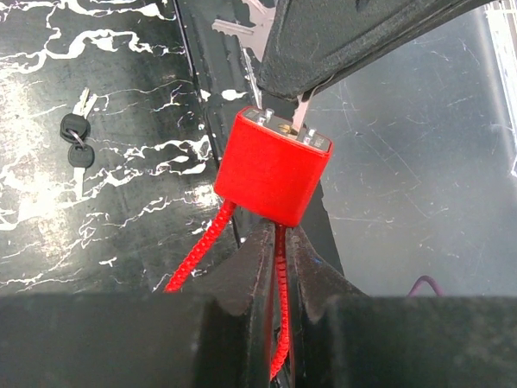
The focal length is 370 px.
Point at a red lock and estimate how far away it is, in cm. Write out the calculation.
Position in the image: (274, 159)
Edge pixels: (227, 145), (315, 186)
Apparent size = sqrt((315 - 227)^2 + (186 - 145)^2) = 97 px
Actual size: about 3.2 cm
Distance from the camera = focal length * actual size / apparent size = 370 * 3.2 / 97 = 12.2 cm
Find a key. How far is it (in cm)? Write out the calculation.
Position in the image: (82, 155)
Edge pixels: (81, 144), (81, 197)
Apparent size = 197 - 144 = 53 px
Actual size: about 5.2 cm
Distance from the camera = focal length * actual size / apparent size = 370 * 5.2 / 53 = 36.3 cm
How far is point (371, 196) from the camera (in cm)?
50.2
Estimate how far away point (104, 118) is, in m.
0.376
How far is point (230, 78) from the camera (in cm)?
43.4
